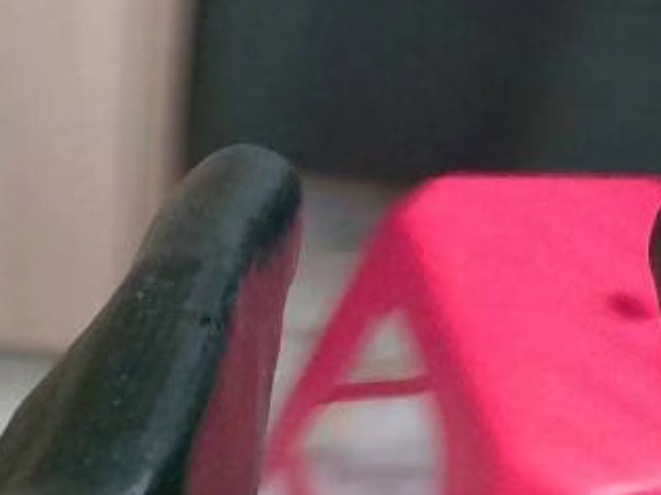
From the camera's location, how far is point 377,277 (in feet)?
2.06

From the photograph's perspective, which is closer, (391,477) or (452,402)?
(452,402)

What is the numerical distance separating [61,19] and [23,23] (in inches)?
1.03

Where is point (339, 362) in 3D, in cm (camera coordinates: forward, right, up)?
(69.9, 1.0, -9.4)

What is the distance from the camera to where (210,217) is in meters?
0.08

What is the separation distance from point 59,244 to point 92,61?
203mm

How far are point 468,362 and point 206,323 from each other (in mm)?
443

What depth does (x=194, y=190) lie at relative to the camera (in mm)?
94

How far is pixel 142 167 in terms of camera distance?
2.263 ft

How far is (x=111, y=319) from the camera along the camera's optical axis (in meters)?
0.07

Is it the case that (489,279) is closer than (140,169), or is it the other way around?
(489,279)

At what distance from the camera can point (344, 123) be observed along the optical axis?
2.846ft

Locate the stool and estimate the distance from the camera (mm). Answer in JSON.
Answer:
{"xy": [553, 290], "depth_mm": 533}

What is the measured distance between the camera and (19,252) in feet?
2.50

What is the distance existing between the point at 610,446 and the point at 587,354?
0.06 m

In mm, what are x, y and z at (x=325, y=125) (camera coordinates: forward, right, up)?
(869, -4, 127)

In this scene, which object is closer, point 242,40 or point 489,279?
point 489,279

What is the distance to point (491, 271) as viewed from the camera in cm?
53.7
